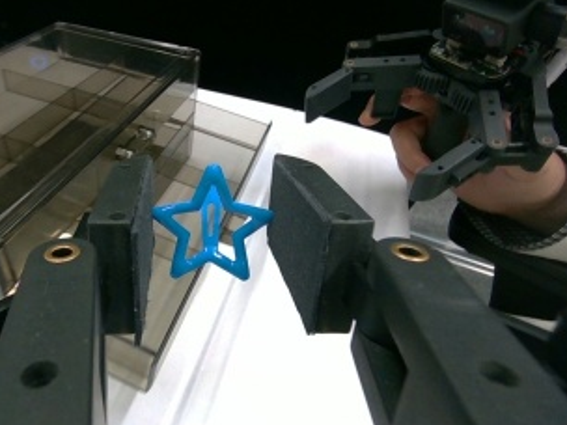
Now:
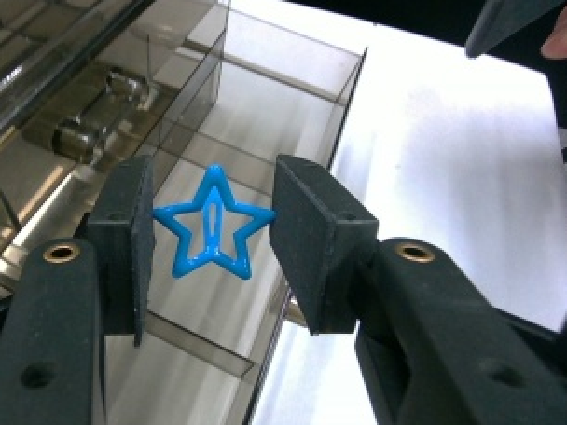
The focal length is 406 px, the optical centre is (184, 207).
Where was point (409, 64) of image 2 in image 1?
[316, 135]
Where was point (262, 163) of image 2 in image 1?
hidden
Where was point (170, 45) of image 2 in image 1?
[160, 120]
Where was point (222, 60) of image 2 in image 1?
[193, 130]
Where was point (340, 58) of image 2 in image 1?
[258, 127]
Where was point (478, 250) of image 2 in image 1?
hidden
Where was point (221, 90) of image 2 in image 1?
[193, 149]
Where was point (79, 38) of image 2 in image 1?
[126, 113]
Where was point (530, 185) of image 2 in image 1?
[384, 203]
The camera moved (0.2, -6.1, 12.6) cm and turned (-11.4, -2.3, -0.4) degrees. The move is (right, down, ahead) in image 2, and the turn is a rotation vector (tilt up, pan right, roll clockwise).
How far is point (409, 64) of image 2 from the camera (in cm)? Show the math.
Same point in image 1: (316, 135)
Lens distortion: small
With the camera's turn undone = (316, 135) rotated by (11.4, 2.3, 0.4) degrees = (343, 47)
Shift in x = 343 − 409 = -66 px
Pixels from centre = 343 − 184 = 159 px
Depth = (focal length × move right − pixels from centre × move ahead) / shift = (406 × 0.2 − 159 × 12.6) / (-66) = (81.2 − 2003.4) / (-66) = -1922.2 / (-66) = 29.1 cm
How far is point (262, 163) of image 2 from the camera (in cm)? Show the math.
Same point in image 1: hidden, so can't triangulate
Depth by eye ≈ 22.2 cm
